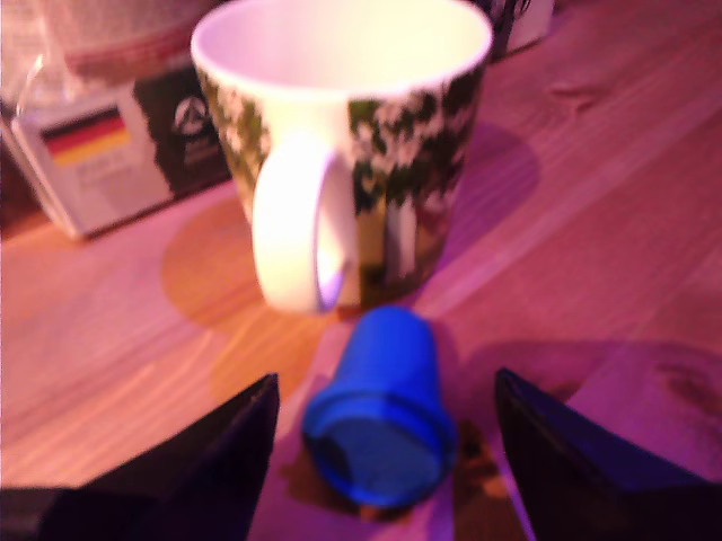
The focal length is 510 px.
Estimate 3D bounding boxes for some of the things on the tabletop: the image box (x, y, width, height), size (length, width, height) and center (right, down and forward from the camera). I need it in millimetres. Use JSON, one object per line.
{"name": "blue plastic cup", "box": [302, 308, 155, 199], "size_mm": [44, 32, 40], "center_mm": [9, 33, 127]}

